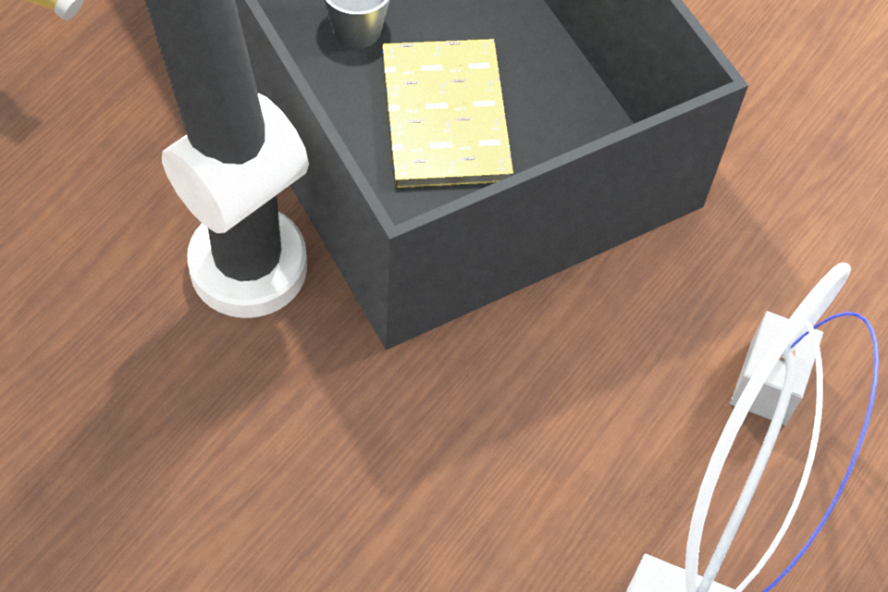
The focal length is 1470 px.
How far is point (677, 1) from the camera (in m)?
1.50
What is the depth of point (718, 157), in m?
1.56
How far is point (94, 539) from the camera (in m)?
1.42
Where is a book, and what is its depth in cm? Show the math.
Location: (446, 114)
Edges: (388, 118), (502, 107)
Size in the image = √((502 − 388)² + (118 − 107)²) = 115 px
Physical size ≈ 13.1 cm
Distance from the camera = focal length × physical size / size in the image = 1470 × 13.1 / 115 = 167.5 cm
